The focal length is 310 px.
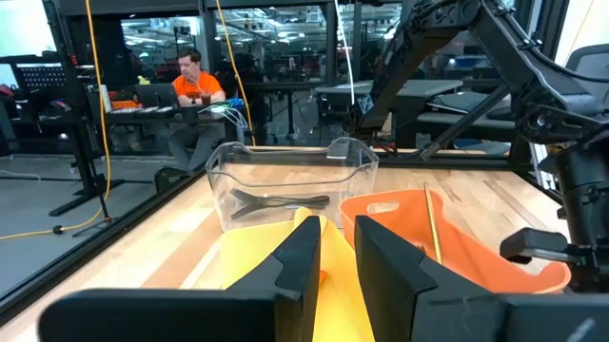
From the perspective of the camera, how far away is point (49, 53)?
200.7 cm

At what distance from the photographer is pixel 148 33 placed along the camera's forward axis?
10.676 feet

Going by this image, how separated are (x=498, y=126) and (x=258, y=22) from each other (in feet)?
10.075

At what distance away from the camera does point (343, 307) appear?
12.61 inches

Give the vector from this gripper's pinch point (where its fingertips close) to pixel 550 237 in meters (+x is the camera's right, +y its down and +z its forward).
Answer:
(0.212, 0.039, 0.168)

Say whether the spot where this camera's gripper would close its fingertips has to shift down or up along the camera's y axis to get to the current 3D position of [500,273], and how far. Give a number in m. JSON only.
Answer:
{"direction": "down", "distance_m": 0.084}

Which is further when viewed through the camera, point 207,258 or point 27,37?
point 27,37

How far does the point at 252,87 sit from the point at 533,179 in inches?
121.37

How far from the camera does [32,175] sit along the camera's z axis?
3.329 meters

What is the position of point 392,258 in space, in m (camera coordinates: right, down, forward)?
(0.020, 0.020, 0.073)

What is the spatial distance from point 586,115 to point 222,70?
3174 millimetres

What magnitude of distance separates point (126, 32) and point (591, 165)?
156.45 inches

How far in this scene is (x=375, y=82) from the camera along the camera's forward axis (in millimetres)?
645

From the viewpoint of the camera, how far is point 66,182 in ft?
10.321

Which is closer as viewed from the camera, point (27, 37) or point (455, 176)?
point (455, 176)

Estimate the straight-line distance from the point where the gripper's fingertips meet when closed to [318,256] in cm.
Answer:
2.9

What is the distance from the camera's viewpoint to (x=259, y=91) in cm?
340.6

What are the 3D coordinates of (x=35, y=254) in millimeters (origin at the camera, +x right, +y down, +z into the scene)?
(-1724, 509, 1936)

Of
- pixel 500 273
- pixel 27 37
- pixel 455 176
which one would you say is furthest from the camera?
pixel 27 37

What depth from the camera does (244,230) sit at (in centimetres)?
34.8

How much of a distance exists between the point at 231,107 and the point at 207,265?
2.007m

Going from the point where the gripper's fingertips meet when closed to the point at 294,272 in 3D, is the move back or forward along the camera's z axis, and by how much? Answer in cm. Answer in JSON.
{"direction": "back", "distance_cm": 4.4}

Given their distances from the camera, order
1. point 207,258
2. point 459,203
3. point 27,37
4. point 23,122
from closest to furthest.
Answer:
point 207,258, point 459,203, point 23,122, point 27,37

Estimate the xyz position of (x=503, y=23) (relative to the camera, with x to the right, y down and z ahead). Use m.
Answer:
(0.254, -0.196, 0.395)

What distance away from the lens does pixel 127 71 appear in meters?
3.326

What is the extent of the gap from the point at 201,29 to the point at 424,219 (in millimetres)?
3324

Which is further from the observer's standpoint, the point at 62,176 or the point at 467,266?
the point at 62,176
